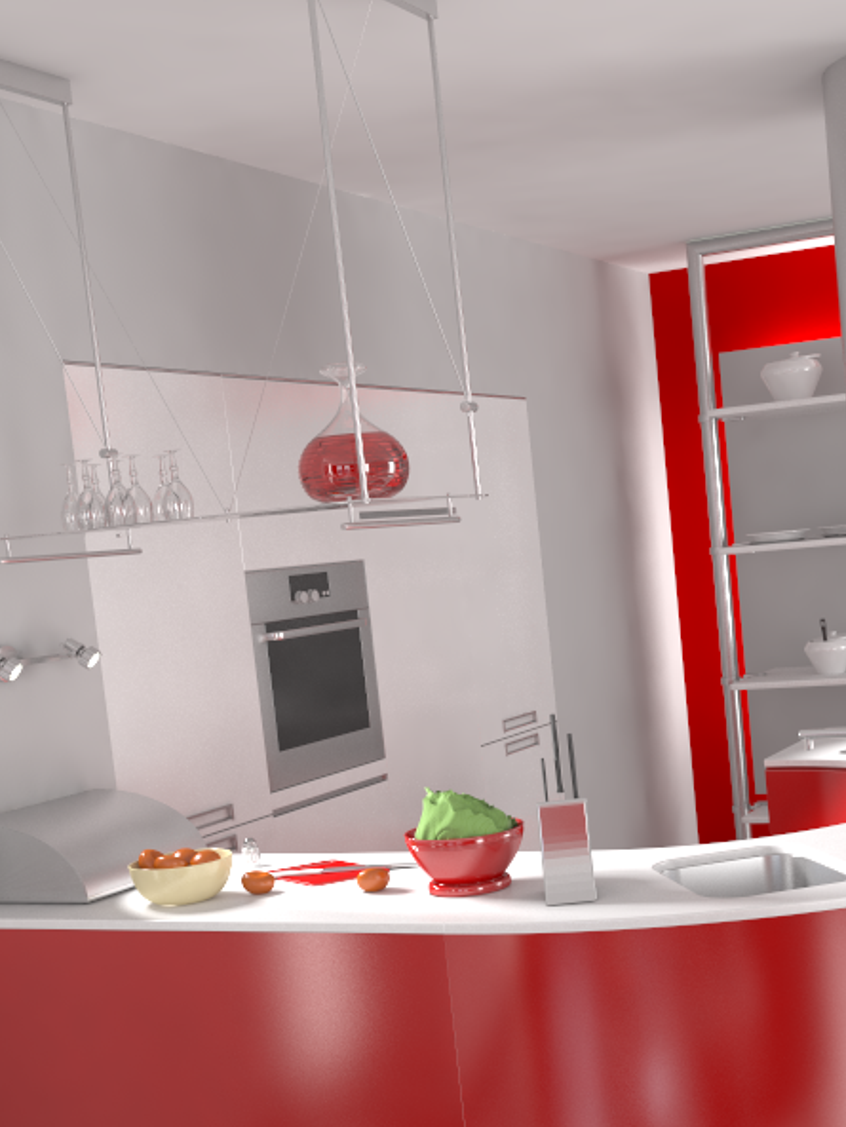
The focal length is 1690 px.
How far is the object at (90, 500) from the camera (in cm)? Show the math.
Edge pixels: (85, 460), (93, 530)
Physical size ≈ 14.1 cm
Size in pixels = √((93 - 85)² + (530 - 460)²) = 70 px
Distance from the camera = focal length · physical size / size in pixels = 1690 · 14.1 / 70 = 340.4 cm
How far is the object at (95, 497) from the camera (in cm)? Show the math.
Edge pixels: (87, 461), (99, 529)
Physical size ≈ 14.5 cm
Size in pixels = √((99 - 87)² + (529 - 461)²) = 69 px
Distance from the camera = focal length · physical size / size in pixels = 1690 · 14.5 / 69 = 355.1 cm
